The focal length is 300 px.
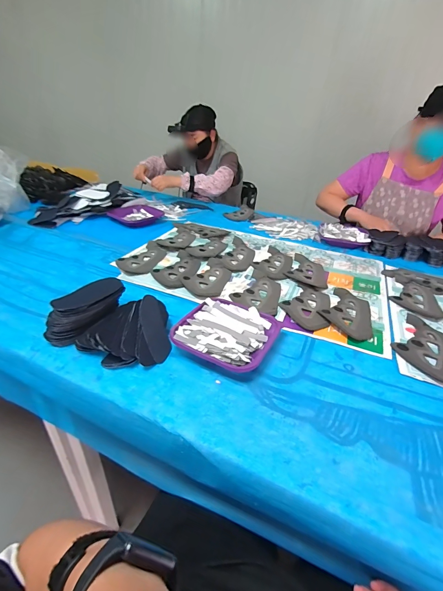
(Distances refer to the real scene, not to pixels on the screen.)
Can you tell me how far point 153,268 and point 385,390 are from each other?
0.647 metres

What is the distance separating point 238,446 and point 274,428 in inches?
2.56

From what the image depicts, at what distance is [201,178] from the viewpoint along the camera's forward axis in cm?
148.5

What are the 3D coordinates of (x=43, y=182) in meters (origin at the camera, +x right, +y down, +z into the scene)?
(-0.886, -0.565, 1.493)

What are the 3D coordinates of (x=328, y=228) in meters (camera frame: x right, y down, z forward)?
(0.419, -0.260, 1.168)

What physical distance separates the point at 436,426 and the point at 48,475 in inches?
51.46

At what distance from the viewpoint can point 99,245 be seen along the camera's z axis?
101.0 cm

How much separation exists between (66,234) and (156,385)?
0.835 meters

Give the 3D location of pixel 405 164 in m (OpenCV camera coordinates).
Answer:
(0.806, -0.572, 1.308)

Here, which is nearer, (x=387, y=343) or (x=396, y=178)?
(x=387, y=343)

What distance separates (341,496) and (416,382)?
290 mm

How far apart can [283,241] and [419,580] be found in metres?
0.957

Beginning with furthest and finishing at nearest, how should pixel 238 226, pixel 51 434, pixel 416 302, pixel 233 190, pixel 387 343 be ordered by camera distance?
pixel 233 190 > pixel 238 226 > pixel 416 302 > pixel 51 434 > pixel 387 343

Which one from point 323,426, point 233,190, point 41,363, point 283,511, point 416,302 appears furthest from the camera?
point 233,190

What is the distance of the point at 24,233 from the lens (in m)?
1.055

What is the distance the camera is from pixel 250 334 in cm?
58.9

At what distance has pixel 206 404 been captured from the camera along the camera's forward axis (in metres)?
0.481

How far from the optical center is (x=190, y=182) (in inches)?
58.35

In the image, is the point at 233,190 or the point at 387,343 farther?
the point at 233,190

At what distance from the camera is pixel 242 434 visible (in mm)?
438

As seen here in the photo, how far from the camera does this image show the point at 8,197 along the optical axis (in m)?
1.180

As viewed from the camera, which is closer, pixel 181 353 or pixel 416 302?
pixel 181 353

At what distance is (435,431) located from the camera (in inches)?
18.37
